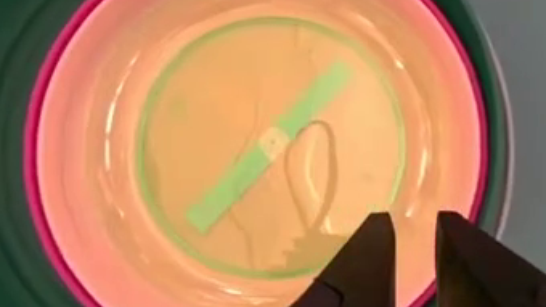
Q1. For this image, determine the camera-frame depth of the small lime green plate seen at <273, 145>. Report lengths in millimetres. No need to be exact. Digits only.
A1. 247

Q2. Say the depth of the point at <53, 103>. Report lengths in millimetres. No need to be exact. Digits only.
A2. 242

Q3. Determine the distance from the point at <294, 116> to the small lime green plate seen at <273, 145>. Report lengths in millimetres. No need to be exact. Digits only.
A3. 17

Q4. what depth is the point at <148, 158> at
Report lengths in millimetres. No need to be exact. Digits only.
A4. 245

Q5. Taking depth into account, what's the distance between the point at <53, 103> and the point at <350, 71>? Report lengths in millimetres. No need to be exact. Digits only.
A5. 131

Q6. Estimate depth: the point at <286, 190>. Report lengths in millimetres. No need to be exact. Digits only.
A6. 243

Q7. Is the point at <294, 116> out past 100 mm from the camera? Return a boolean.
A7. True

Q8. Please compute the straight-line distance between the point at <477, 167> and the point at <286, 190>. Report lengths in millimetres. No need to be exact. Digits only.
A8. 87

